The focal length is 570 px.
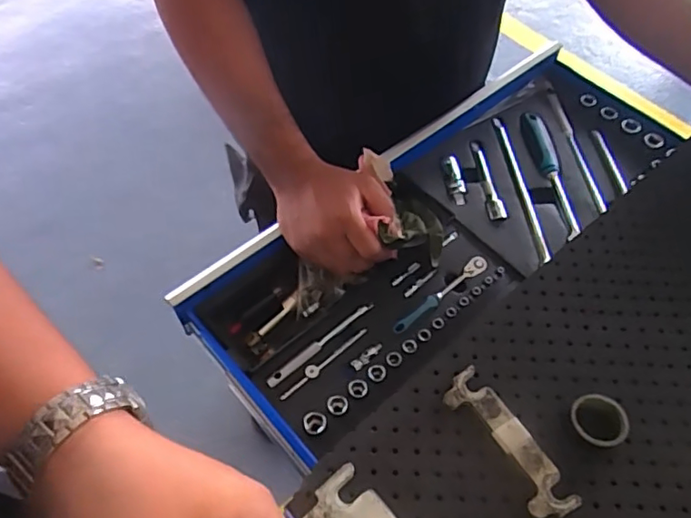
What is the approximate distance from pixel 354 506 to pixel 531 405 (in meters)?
0.159

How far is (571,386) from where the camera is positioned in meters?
0.446

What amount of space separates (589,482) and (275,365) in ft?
0.937

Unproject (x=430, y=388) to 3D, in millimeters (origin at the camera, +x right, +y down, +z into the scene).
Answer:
(67, 102, 444)

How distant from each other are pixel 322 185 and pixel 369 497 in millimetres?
290

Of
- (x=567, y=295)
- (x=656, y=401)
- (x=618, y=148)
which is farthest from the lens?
(x=618, y=148)

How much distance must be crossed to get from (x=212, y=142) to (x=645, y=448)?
5.876ft

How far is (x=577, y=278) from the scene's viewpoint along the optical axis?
1.641 feet

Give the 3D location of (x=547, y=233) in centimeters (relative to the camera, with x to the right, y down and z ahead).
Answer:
(22.4, -2.8, 62.8)

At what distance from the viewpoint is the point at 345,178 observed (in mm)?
555

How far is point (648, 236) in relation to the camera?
522mm

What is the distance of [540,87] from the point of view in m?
0.743

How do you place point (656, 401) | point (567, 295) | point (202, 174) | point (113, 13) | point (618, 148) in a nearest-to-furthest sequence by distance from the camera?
point (656, 401)
point (567, 295)
point (618, 148)
point (202, 174)
point (113, 13)

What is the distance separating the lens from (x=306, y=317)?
589 millimetres

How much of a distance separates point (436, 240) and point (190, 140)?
5.167 feet

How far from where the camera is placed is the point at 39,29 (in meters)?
2.186

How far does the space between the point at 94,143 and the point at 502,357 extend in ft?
6.106

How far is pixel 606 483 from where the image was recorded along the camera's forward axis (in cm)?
40.4

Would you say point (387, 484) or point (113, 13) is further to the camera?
point (113, 13)

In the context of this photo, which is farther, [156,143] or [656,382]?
[156,143]

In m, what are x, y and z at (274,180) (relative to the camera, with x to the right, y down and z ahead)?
(-0.071, -0.080, 0.573)

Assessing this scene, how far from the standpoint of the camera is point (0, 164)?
1.904 metres

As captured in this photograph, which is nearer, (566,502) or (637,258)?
(566,502)
